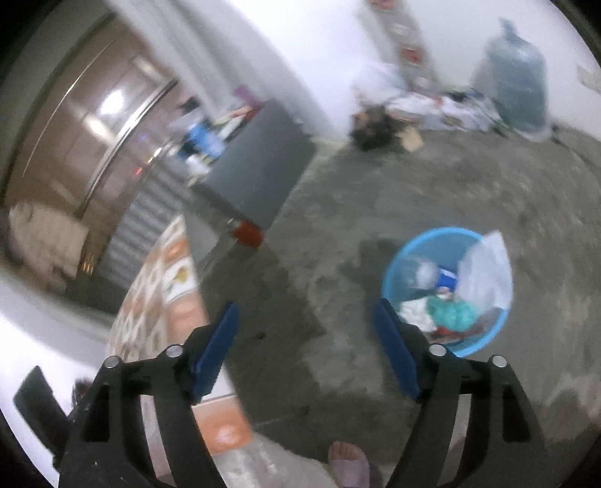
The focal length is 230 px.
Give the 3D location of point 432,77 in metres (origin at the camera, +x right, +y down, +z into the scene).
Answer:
(0.583, -0.793, 0.745)

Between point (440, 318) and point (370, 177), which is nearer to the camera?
point (440, 318)

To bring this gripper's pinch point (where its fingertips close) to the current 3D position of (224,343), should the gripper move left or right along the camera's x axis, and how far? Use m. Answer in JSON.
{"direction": "left", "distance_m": 0.038}

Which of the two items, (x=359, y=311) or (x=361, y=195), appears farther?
(x=361, y=195)

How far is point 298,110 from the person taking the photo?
1092 mm

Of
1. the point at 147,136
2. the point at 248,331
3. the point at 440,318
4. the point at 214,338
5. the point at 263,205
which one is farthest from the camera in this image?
the point at 147,136

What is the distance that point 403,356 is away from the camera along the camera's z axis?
7.5 cm

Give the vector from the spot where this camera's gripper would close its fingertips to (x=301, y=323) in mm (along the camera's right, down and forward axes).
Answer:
(-19, 215, 628)

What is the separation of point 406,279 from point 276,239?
66.9 centimetres

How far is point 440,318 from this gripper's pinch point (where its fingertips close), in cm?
35.8

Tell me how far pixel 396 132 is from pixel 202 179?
85.9cm

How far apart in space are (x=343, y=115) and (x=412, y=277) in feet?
3.07

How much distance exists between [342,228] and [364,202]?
13.1cm

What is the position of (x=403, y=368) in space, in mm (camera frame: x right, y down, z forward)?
(36, 45, 73)

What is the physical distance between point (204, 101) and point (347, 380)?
1414mm

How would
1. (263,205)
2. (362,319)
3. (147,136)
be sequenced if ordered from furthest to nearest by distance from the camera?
(147,136)
(263,205)
(362,319)

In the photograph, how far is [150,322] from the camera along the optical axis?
392 mm

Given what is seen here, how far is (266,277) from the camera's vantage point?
0.95m

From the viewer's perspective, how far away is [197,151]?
0.85 m

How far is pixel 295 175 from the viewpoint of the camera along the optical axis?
1.13 meters

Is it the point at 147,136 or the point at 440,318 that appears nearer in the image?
the point at 440,318

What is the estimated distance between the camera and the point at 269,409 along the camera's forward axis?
2.139 feet

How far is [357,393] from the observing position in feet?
1.81

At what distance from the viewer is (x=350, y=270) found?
0.75m

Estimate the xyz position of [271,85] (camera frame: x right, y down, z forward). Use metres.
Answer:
(-0.192, -0.871, 1.015)

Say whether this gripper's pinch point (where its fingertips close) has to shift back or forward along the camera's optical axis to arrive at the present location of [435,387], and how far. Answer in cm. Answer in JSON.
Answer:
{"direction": "back", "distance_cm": 7.4}

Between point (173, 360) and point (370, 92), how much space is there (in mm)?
1238
